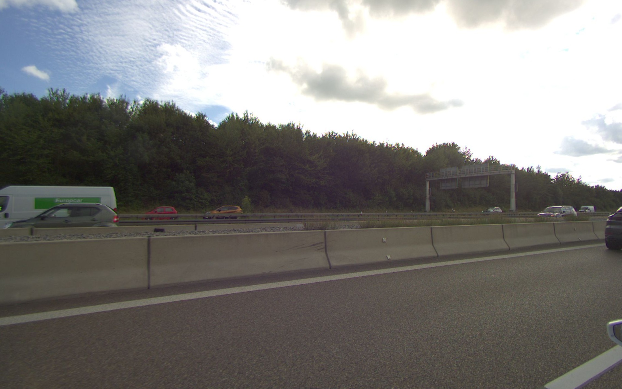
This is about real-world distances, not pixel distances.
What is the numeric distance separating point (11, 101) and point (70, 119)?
9.97 metres

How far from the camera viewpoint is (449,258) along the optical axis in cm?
825

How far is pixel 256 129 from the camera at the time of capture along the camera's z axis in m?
50.3

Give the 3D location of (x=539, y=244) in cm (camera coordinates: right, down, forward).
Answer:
(806, 162, 1135)

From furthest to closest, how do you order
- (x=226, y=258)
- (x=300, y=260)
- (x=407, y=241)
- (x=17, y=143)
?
(x=17, y=143) > (x=407, y=241) > (x=300, y=260) > (x=226, y=258)

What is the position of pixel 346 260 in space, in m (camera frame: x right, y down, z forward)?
(0.75, 1.39, 7.20)

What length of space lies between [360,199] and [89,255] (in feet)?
187

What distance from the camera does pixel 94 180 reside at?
4125 centimetres

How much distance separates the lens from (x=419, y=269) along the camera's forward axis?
6906 millimetres

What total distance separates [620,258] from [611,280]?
3.58m

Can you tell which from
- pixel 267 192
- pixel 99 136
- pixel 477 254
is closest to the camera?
pixel 477 254

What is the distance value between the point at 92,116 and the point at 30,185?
13.0 metres

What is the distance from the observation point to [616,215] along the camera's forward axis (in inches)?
358

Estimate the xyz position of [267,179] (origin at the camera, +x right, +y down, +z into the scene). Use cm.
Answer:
(-735, -264, 5082)

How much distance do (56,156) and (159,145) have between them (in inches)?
472

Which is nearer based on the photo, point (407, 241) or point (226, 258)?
point (226, 258)

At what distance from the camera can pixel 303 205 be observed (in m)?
54.5

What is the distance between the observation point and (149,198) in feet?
54.6

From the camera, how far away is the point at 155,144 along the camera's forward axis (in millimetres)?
44174

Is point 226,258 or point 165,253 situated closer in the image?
point 165,253

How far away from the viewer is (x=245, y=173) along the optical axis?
52983 millimetres

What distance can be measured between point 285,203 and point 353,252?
45.8 m

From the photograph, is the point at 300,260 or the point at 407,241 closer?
the point at 300,260
